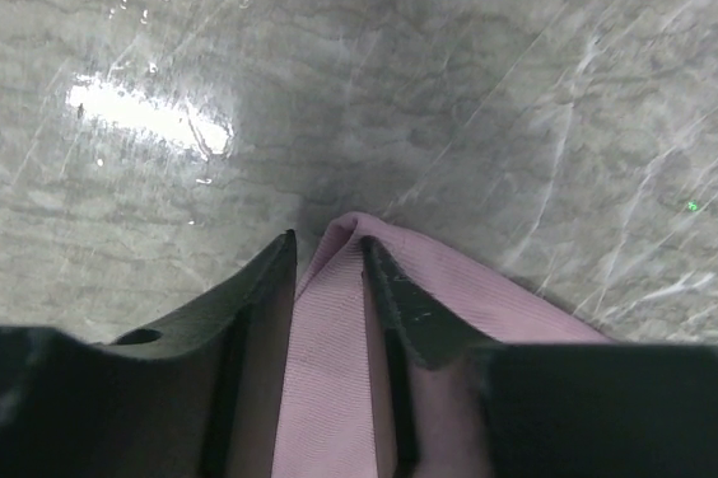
Please find the distance between the pink fabric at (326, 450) and the gripper's fingertips. Give it in cm. A rough figure will do. 11 cm.
